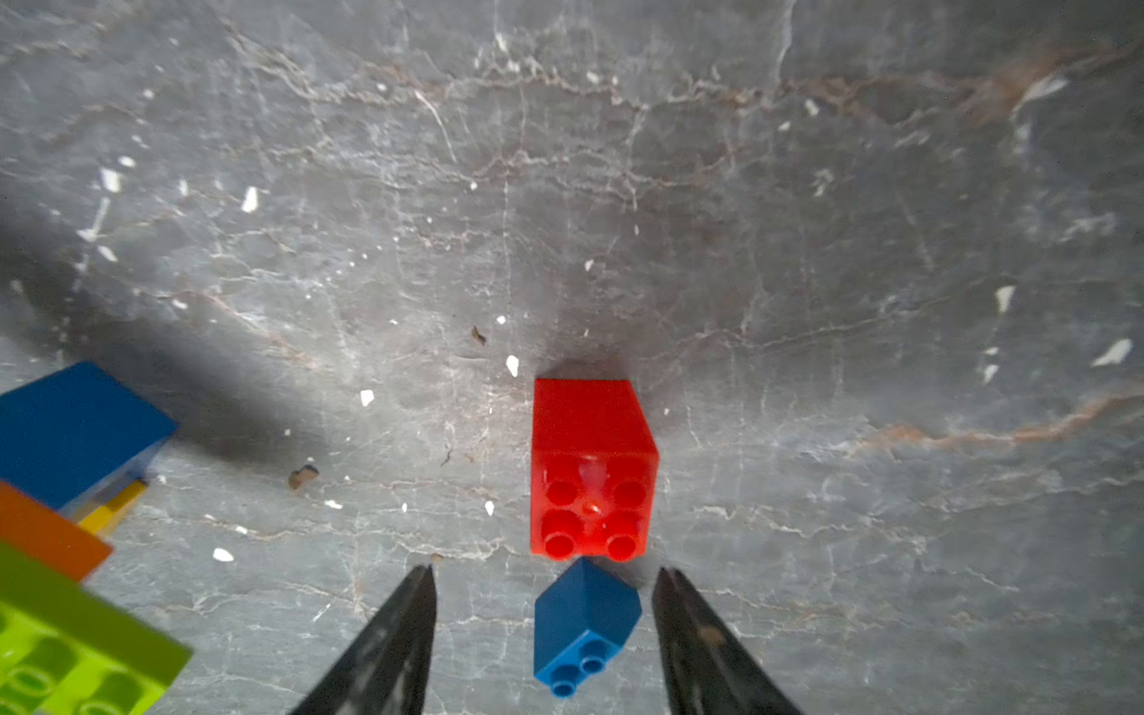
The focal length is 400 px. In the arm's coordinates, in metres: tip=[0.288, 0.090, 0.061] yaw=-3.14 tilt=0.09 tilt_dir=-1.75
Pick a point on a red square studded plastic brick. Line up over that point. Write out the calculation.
Red square studded plastic brick: at (593, 445)
Spot straight below the gripper: (552, 548)
Offset right in the picture ≈ 0.010 m
Offset up in the picture ≈ 0.026 m
Picture right, in the arm's axes = (cos(yaw), sin(yaw)) = (cos(-3.14), sin(-3.14)) = (-1.000, -0.002)
Picture up, in the arm's axes = (-sin(yaw), cos(yaw)) = (0.002, -1.000)
Move = offset right · picture right + offset up · picture up = 0.010 · (-1.000, -0.002) + 0.026 · (0.002, -1.000) = (-0.010, -0.026) m
Target = tip + move = (0.288, 0.090) + (-0.010, -0.026) = (0.278, 0.064) m
Length of the move = √((-0.010)² + (-0.026)²) = 0.028 m
Lined up before moving (within 0.02 m)? 0.028 ≥ 0.02, so no
